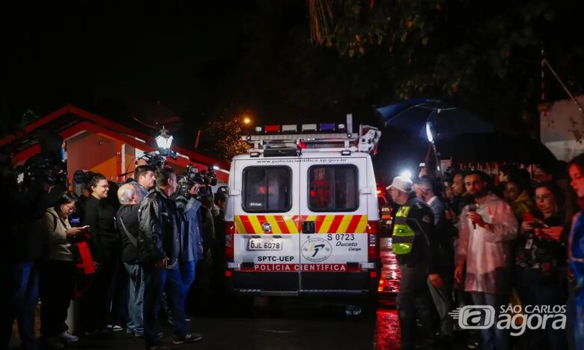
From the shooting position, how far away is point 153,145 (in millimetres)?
16750

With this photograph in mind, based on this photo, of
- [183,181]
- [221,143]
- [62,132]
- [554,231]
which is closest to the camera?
[554,231]

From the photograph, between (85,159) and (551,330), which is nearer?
(551,330)

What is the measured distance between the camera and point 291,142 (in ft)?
29.7

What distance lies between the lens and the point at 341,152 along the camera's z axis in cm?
882

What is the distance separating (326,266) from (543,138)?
3854 millimetres

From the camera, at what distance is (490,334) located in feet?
20.7

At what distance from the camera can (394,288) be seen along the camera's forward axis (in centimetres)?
1123

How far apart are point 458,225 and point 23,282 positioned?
488cm

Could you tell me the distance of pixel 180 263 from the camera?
287 inches

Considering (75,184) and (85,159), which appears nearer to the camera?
(75,184)

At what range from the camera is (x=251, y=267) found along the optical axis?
884 centimetres

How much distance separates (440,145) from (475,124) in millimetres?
825

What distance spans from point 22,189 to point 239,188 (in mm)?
2892

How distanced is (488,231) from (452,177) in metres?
3.80

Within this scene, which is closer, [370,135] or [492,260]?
[492,260]

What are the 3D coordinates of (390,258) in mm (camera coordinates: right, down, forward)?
(2484, 2097, 16359)

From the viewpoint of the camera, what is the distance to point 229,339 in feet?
25.0

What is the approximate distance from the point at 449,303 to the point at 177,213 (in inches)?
128

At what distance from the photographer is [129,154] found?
688 inches

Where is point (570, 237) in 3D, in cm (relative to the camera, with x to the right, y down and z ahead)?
(203, 45, 471)

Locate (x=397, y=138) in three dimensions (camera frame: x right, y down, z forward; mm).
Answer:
(5698, -1973, 34875)

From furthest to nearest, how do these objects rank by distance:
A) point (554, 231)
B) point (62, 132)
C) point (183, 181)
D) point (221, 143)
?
1. point (221, 143)
2. point (62, 132)
3. point (183, 181)
4. point (554, 231)
